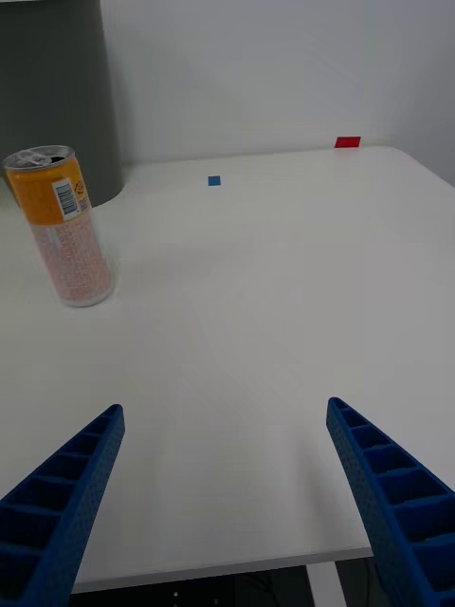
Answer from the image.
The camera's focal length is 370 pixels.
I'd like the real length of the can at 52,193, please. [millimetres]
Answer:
About 140 millimetres.
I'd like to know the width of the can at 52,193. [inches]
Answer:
Around 1.9 inches across.
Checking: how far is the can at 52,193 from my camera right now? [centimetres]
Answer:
Around 27.6 centimetres.
